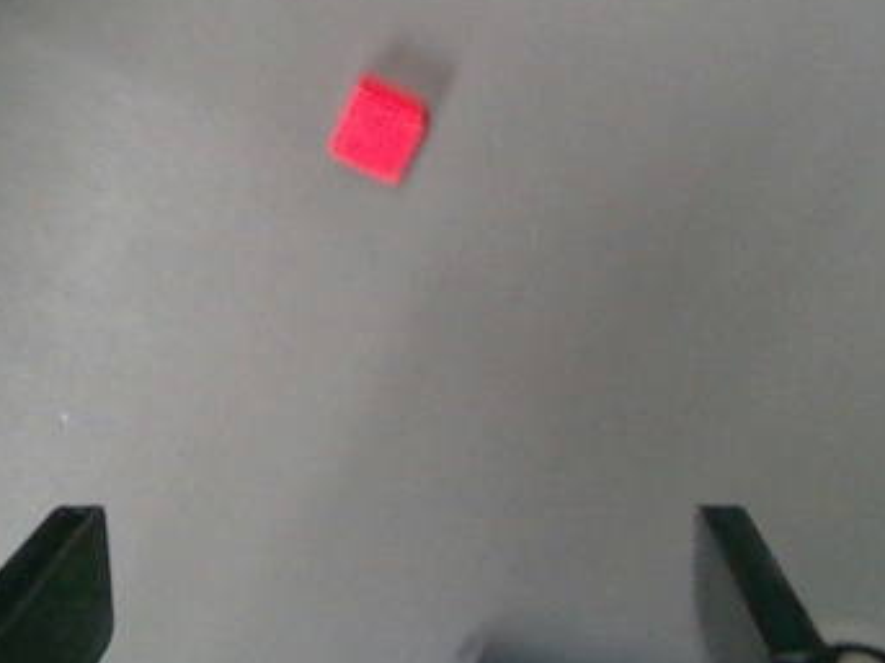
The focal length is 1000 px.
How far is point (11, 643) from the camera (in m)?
0.120
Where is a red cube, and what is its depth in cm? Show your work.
Pixel: (380, 125)
Edge pixels: (359, 171), (399, 90)
Apparent size = sqrt((399 - 359)^2 + (171 - 90)^2) = 90 px
Actual size: about 4.7 cm
Distance = focal length * actual size / apparent size = 1000 * 4.7 / 90 = 52.2 cm
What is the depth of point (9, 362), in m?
0.563
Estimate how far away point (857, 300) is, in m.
0.559
